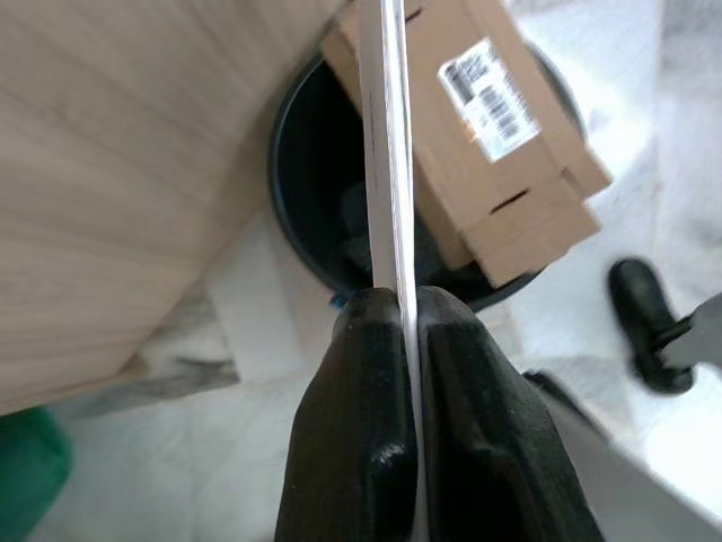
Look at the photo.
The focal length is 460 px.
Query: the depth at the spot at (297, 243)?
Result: Along the camera's viewing axis, the spot at (297, 243) is 0.413 m out.
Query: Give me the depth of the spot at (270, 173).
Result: The spot at (270, 173) sits 0.434 m from the camera.
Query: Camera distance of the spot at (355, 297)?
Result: The z-distance from the camera to the spot at (355, 297) is 0.082 m.
